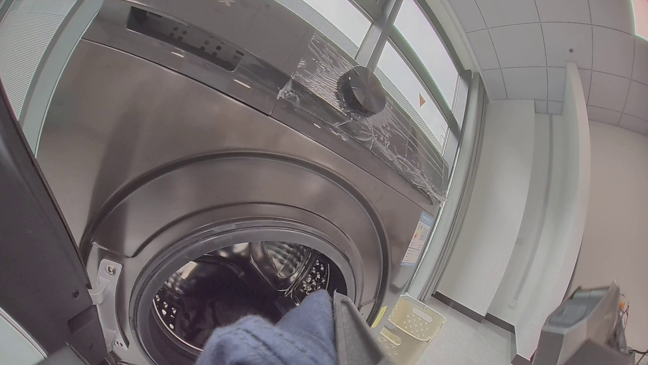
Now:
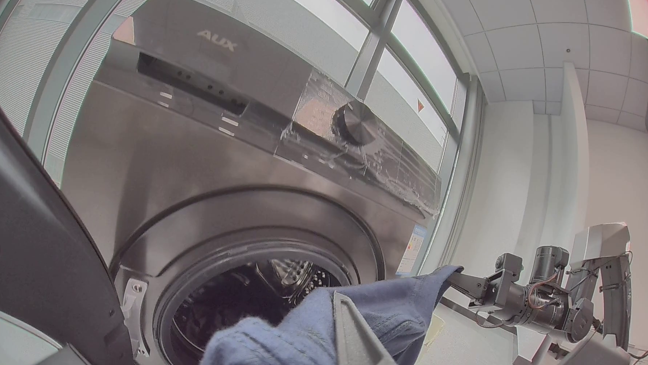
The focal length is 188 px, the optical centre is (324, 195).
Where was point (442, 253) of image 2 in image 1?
[440, 252]
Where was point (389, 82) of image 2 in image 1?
[389, 78]
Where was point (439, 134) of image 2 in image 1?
[439, 132]
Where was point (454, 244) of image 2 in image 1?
[453, 241]
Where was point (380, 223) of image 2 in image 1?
[386, 206]
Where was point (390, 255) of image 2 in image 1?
[395, 244]
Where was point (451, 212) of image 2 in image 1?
[451, 209]
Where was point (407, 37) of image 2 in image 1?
[409, 32]
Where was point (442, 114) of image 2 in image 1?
[443, 110]
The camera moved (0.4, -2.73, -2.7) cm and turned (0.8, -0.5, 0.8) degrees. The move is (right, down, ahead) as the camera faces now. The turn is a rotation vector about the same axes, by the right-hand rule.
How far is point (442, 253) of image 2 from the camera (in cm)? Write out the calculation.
In image 1: (440, 252)
Lens distortion: too large to triangulate
Depth by eye ≈ 173.2 cm
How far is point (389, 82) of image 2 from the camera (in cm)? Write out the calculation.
In image 1: (389, 78)
Lens distortion: too large to triangulate
Depth by eye ≈ 128.9 cm
